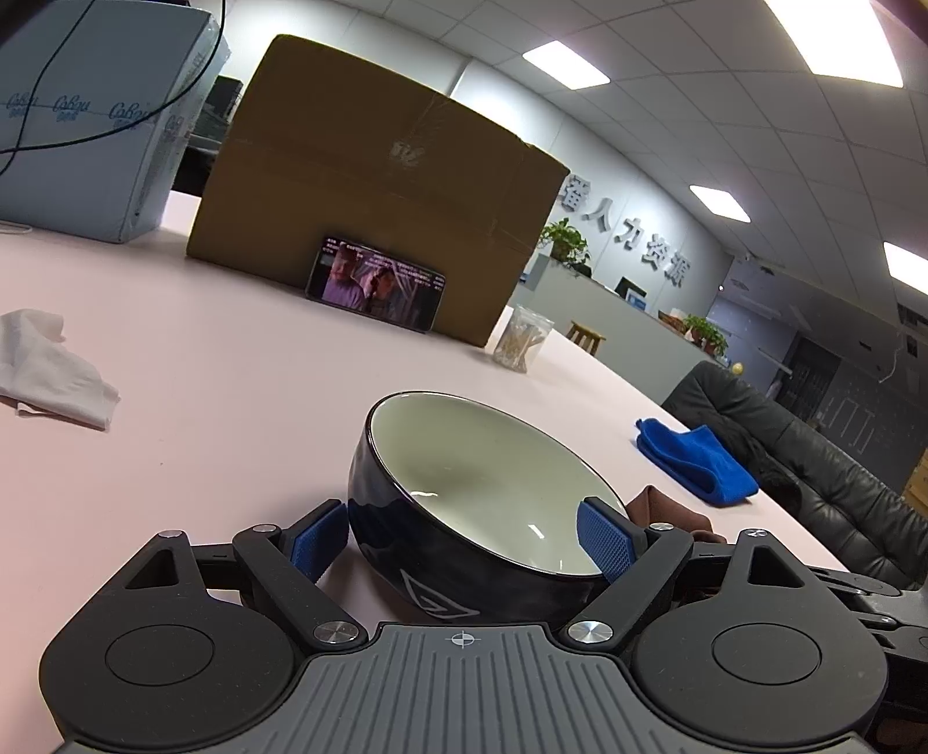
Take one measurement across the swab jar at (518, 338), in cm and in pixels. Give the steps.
Real span ≈ 5.5 cm
Edge pixels: (503, 331), (538, 349)
Apparent span = √((538 − 503)² + (349 − 331)²) = 39 px
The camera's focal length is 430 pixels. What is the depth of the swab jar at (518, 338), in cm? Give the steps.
Depth = focal length × real span ÷ apparent span = 430 × 5.5 ÷ 39 = 60.6 cm
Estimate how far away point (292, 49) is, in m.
0.34
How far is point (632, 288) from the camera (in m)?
3.54
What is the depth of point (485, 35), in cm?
273.9
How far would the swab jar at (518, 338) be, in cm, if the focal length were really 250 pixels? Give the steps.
Depth = focal length × real span ÷ apparent span = 250 × 5.5 ÷ 39 = 35.3 cm
